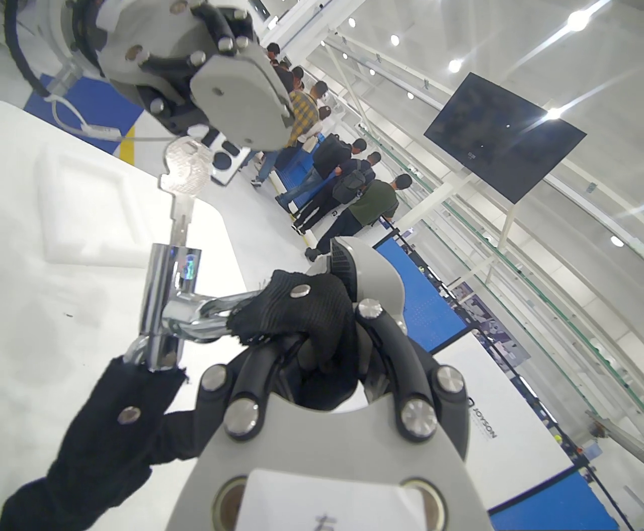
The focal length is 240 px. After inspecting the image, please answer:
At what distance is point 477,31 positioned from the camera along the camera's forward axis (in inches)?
118.10

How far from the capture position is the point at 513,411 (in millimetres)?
2171

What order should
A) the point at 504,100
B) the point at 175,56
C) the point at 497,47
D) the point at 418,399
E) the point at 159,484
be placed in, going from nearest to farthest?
the point at 418,399 → the point at 175,56 → the point at 159,484 → the point at 504,100 → the point at 497,47

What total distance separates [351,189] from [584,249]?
346.4cm

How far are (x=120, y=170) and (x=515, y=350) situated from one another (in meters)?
5.361

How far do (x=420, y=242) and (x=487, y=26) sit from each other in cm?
310.7

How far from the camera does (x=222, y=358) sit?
484mm

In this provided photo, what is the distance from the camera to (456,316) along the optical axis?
251.7 cm

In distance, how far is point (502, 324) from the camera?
420.8 cm

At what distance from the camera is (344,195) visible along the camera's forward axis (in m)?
3.380

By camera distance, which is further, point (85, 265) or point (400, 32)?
point (400, 32)

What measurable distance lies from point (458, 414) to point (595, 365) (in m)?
5.834

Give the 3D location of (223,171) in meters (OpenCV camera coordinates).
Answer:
(-0.104, -0.078, 0.223)

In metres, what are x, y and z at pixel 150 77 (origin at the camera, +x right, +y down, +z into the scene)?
(-0.097, -0.092, 0.115)

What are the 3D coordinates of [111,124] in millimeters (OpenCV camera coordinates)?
(-1243, -716, 1218)

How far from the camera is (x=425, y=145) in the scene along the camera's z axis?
4489 mm

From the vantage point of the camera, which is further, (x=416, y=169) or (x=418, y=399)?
(x=416, y=169)

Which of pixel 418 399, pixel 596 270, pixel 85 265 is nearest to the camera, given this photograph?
pixel 418 399

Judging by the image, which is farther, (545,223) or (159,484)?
(545,223)

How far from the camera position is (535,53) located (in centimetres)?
253.7

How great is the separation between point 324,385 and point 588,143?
4137 millimetres

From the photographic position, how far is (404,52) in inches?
167.29

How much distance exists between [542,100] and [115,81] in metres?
4.254
